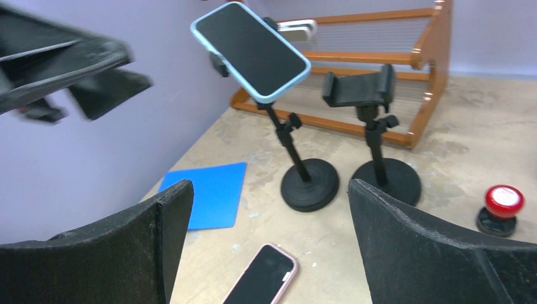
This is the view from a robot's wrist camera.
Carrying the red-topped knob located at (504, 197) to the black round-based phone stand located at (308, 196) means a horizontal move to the left in the frame.
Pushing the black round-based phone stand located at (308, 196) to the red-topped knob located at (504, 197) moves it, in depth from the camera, closer
